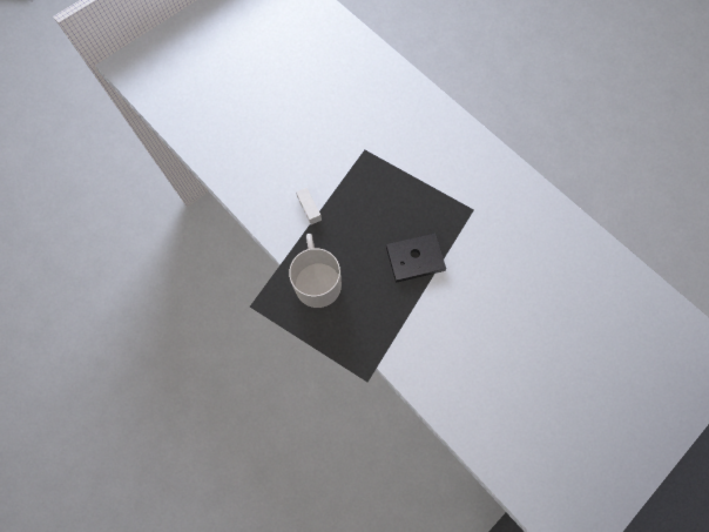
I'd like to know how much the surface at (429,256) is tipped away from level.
0 degrees
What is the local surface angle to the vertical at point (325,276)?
90 degrees
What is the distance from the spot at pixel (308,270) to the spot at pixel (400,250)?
17.5 cm
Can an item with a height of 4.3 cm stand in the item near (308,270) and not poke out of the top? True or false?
true
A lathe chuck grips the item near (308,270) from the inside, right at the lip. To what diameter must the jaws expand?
8.3 cm
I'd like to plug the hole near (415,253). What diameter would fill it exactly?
1.8 cm
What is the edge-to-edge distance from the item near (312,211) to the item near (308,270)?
4.0 cm
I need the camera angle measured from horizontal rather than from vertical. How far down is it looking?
71 degrees
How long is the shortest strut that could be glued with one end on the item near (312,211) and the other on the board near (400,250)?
13.4 cm
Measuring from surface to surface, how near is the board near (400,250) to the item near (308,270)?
9.6 cm
